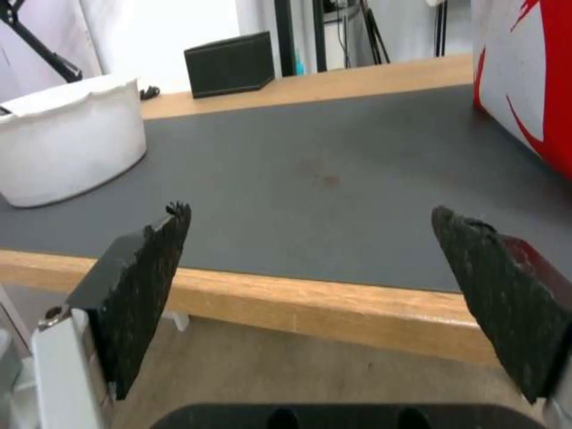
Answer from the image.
shallower of the spot at 351,93 and the spot at 473,392 ... the spot at 351,93
lens-to-spot at 259,311 distance ... 22.0 cm
the spot at 290,186 distance to camera ... 32.7 cm
the spot at 232,183 camera depth ... 35.5 cm
camera depth of the spot at 207,357 ... 116.3 cm
the spot at 35,192 distance to camera ... 38.5 cm
